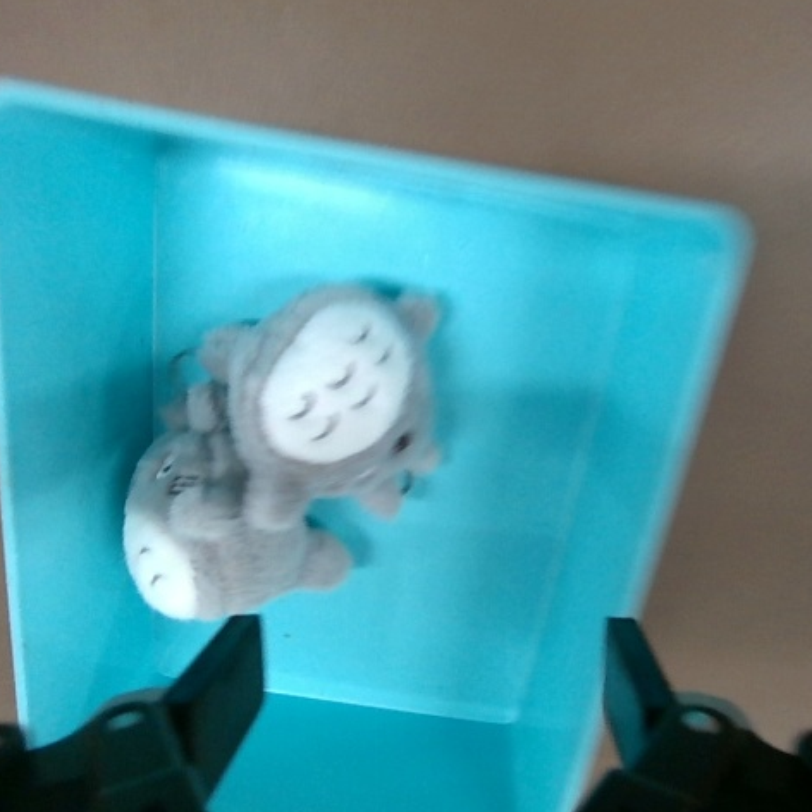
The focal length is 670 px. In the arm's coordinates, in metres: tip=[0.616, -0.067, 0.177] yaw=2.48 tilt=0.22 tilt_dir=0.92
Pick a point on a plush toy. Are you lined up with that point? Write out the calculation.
Plush toy: at (326, 379)
Spot straight below the gripper: (453, 421)
Gap right in the picture ≈ -0.048 m
Gap up in the picture ≈ 0.040 m
Picture right, in the arm's axes = (cos(yaw), sin(yaw)) = (cos(2.48), sin(2.48)) = (-0.789, 0.614)
Picture up, in the arm's axes = (-sin(yaw), cos(yaw)) = (-0.614, -0.789)
Move = gap right * picture right + gap up * picture up = -0.048 * (-0.789, 0.614) + 0.040 * (-0.614, -0.789) = (0.013, -0.061) m
Goal = tip + move = (0.616, -0.067) + (0.013, -0.061) = (0.629, -0.128) m
Length of the move = sqrt(0.013^2 + (-0.061)^2) = 0.062 m
Lined up (within 0.02 m)? 0.062 >= 0.02, so no
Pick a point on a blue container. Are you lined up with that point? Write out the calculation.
Blue container: at (432, 687)
Spot straight below the gripper: (453, 421)
Gap right in the picture ≈ -0.017 m
Gap up in the picture ≈ -0.168 m
Picture right, in the arm's axes = (cos(yaw), sin(yaw)) = (cos(2.48), sin(2.48)) = (-0.789, 0.614)
Picture up, in the arm's axes = (-sin(yaw), cos(yaw)) = (-0.614, -0.789)
Move = gap right * picture right + gap up * picture up = -0.017 * (-0.789, 0.614) + (-0.168) * (-0.614, -0.789) = (0.117, 0.122) m
Goal = tip + move = (0.616, -0.067) + (0.117, 0.122) = (0.733, 0.055) m
Length of the move = sqrt(0.117^2 + 0.122^2) = 0.169 m
Lined up (within 0.02 m)? 0.169 >= 0.02, so no
